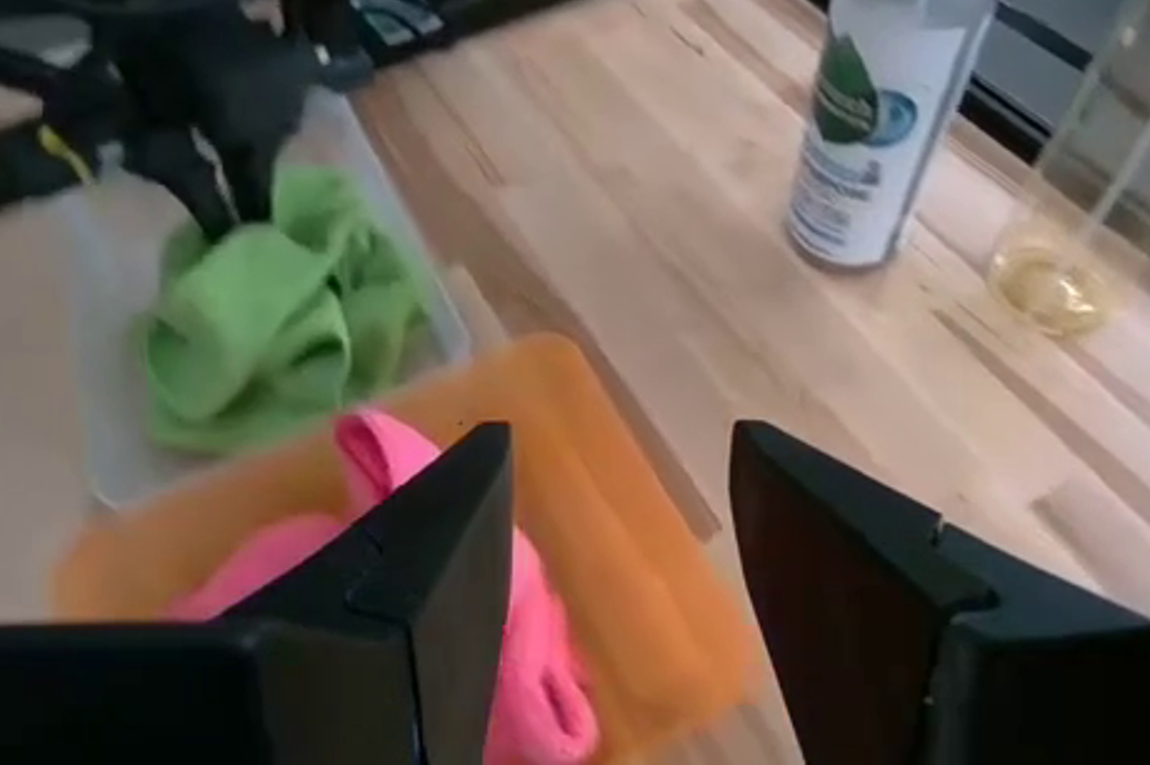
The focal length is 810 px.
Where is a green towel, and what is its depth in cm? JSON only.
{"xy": [288, 311], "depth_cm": 40.4}
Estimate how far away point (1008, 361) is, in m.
0.45
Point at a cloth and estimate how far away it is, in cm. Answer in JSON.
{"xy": [546, 723], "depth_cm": 28.9}
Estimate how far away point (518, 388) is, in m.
0.42
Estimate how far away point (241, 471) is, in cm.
37.1
